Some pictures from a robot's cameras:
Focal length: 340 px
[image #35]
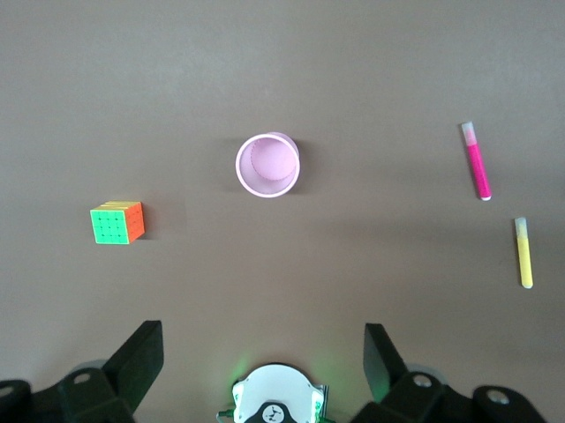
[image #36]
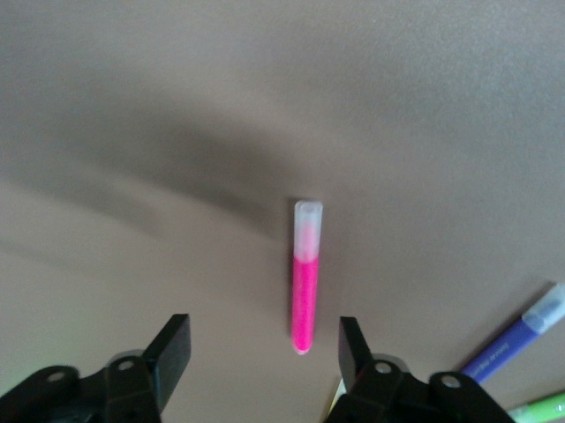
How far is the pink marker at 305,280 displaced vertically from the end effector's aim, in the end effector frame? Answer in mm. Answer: Target offset 15 millimeters up.
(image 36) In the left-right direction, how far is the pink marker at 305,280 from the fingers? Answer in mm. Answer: I'd say 24 millimeters to the right.
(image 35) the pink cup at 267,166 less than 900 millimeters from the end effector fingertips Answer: yes
